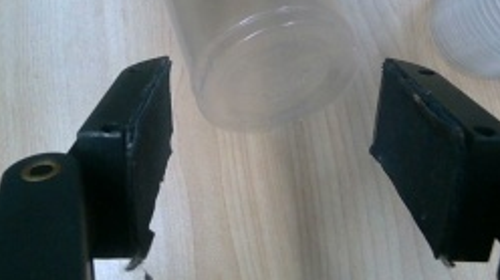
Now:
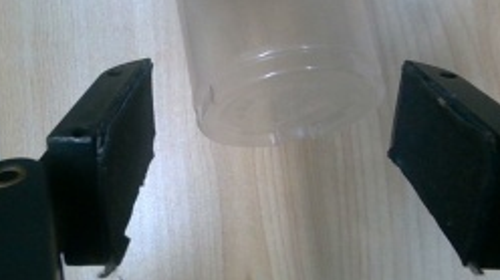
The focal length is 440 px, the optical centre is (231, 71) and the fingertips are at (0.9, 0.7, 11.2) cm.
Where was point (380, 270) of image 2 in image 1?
[337, 269]
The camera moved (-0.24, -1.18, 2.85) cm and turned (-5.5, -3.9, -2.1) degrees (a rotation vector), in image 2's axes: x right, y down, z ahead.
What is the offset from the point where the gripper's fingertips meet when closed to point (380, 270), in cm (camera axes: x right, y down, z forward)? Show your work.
Same point in image 1: (337, 269)
Lens distortion: small
Corrected for the turn = (337, 269) rotated by (5.5, 3.9, 2.1) degrees = (358, 227)
Disparity in y = 227 - 270 = -43 px
Pixels from centre = 227 - 71 = 156 px
Depth = (focal length * move down - pixels from centre * move ahead) / disparity = (440 * (-1.18) - 156 * 2.85) / (-43) = (-519.2 - 444.6) / (-43) = -963.8 / (-43) = 22.4 cm
Right of the camera = (x - centre x) * depth / focal length = (380 - 231) * 22.4 / 440 = 7.6 cm
Down from the camera = (y - centre y) * depth / focal length = (270 - 71) * 22.4 / 440 = 10.1 cm
From the fingertips = (right, down, depth) - fingertips = (7.6, 10.1, 22.4) - (0.9, 0.7, 11.2) = (6.7, 9.4, 11.2) cm
Between the fingers? no
